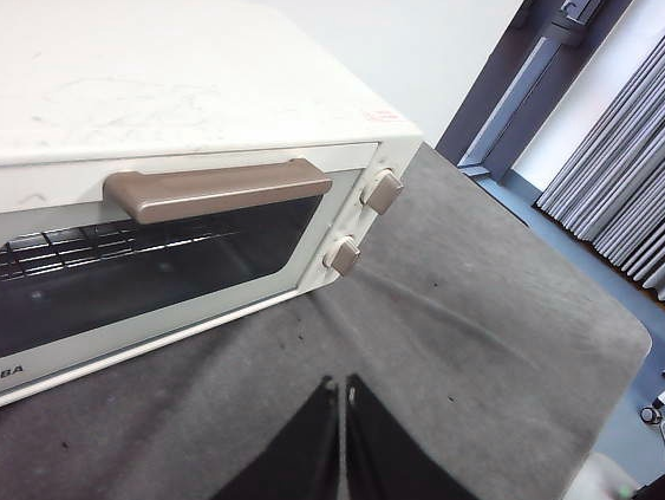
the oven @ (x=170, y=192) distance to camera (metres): 0.254
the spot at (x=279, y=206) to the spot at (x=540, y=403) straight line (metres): 0.398
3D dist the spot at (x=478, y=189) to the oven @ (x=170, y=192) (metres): 0.867
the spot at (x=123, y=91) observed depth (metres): 0.281
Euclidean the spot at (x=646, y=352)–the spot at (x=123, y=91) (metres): 0.825
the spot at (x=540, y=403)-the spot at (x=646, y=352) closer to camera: spot at (x=540, y=403)
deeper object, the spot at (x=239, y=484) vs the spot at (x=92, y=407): spot at (x=92, y=407)
